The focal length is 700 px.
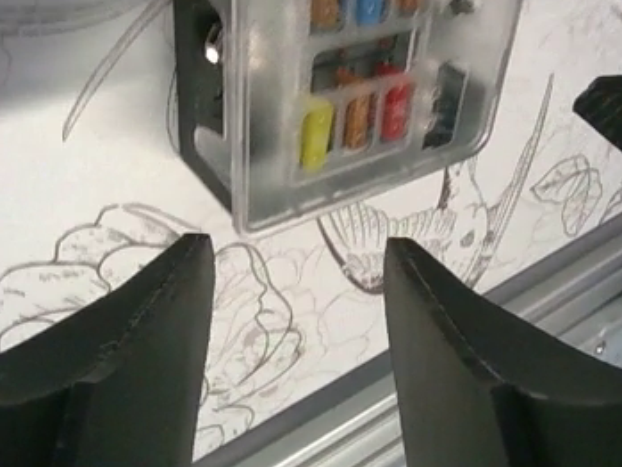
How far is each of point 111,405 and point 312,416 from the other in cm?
24.6

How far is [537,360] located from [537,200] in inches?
9.88

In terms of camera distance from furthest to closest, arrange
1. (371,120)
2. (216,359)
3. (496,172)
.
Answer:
(496,172) → (216,359) → (371,120)

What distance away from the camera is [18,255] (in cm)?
18.1

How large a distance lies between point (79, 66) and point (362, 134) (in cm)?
7.1

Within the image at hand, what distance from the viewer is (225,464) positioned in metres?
0.297

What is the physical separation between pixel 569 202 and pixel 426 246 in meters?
0.095

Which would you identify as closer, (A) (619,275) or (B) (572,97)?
(B) (572,97)

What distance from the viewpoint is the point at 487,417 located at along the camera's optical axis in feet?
0.214

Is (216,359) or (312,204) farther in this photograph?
(216,359)

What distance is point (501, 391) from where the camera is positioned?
2.65 inches

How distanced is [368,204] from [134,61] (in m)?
0.109

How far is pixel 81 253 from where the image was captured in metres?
0.192

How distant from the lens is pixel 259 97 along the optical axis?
0.151 m

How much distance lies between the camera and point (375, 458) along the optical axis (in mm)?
361

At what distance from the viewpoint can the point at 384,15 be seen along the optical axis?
0.520ft

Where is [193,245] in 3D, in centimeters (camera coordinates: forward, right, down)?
(13.7, -2.3, 0.2)

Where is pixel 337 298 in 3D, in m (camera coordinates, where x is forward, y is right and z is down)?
(0.271, 0.010, 0.024)

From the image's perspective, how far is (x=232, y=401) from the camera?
270 mm

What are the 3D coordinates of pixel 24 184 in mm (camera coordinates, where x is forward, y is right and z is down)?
(171, -71, -12)

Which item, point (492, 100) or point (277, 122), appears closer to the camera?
point (277, 122)

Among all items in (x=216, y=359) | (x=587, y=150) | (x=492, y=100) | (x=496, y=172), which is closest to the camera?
(x=492, y=100)
